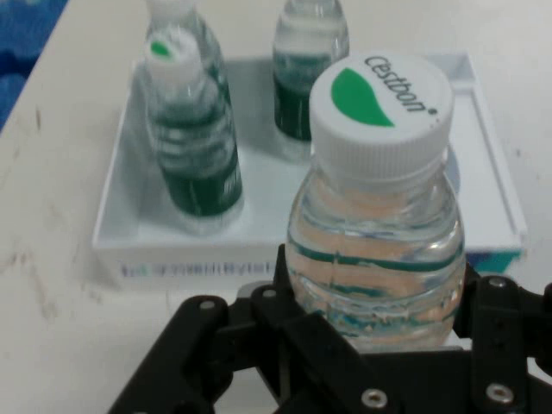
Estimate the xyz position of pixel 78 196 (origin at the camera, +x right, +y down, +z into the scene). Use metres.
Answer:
(-0.172, -0.009, 0.456)

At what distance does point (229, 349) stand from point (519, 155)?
15.36 inches

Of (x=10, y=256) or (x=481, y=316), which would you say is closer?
(x=481, y=316)

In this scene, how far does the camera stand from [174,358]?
116mm

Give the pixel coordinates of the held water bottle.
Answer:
[375, 234]

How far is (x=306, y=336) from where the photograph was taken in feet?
0.375

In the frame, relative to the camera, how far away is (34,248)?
42.2cm

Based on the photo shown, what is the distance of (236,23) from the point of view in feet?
1.969

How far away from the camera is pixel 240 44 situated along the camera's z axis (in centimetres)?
57.6

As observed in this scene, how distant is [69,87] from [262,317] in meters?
0.488

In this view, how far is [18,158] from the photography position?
0.486m

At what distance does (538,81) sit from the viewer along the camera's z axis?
0.504 meters

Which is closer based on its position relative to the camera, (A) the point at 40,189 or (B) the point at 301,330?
(B) the point at 301,330

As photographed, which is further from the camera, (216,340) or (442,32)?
(442,32)

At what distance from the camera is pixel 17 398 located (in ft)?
1.139

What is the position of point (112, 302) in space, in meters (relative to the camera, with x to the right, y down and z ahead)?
(-0.122, 0.071, 0.390)

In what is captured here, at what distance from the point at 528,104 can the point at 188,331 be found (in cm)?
45.7

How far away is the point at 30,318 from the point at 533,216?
0.387 m

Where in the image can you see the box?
[113,224]
